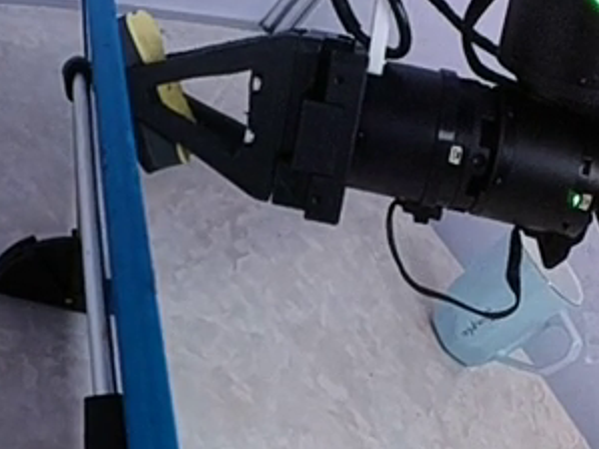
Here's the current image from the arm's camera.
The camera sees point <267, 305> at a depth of 45.7 cm.
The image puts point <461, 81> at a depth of 27.9 cm.
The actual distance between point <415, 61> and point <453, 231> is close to 19.5 cm.
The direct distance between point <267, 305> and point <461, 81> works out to 22.7 cm.
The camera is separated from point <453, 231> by 76.4 cm.
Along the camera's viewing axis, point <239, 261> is 46.8 cm out.
